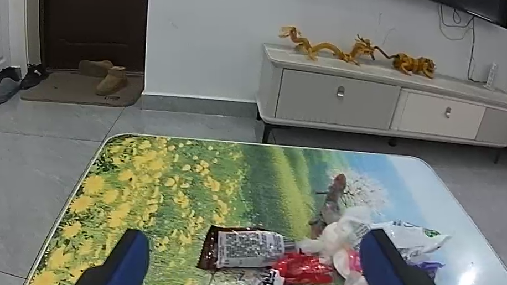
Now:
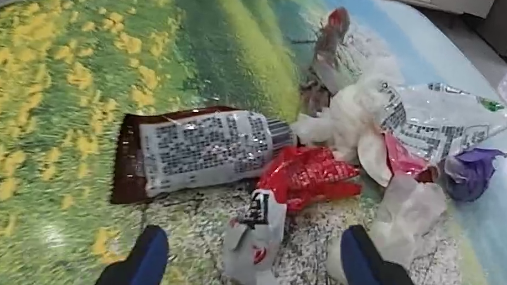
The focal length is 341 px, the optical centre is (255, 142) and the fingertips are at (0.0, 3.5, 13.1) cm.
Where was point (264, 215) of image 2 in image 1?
[272, 280]
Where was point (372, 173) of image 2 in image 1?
[340, 271]
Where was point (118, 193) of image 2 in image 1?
[200, 263]
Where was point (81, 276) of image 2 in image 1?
out of view
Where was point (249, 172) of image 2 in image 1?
[270, 262]
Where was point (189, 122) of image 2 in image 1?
[242, 233]
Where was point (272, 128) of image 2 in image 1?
[285, 242]
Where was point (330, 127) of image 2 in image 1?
[320, 245]
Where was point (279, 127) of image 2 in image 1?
[289, 241]
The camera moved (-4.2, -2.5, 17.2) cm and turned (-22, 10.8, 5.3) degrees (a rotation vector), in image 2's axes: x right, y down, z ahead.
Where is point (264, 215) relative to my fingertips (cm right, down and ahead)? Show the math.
Match in image 1: (272, 280)
Lens distortion: too large to triangulate
Depth ≈ 15.6 cm
Right of the camera = (x - centre x) × depth / focal length = (264 - 255) × 15.6 / 341 = 0.4 cm
Down from the camera = (y - centre y) × depth / focal length = (215 - 142) × 15.6 / 341 = 3.3 cm
Offset = (right, down, depth) - fingertips = (0.4, 3.3, 15.6) - (0.0, 3.5, 13.1) = (0.4, -0.2, 2.5) cm
Would closing now pinch that exact spot? no
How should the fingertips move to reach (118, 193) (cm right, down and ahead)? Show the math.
Match in image 1: (200, 263)
Lens distortion: too large to triangulate
Depth ≈ 16.2 cm
Right of the camera ≈ -7.0 cm
Down from the camera ≈ 2.6 cm
Offset = (right, down, depth) - fingertips = (-7.0, 2.6, 16.2) - (0.0, 3.5, 13.1) = (-7.0, -0.9, 3.1) cm
Would closing now pinch that exact spot? no
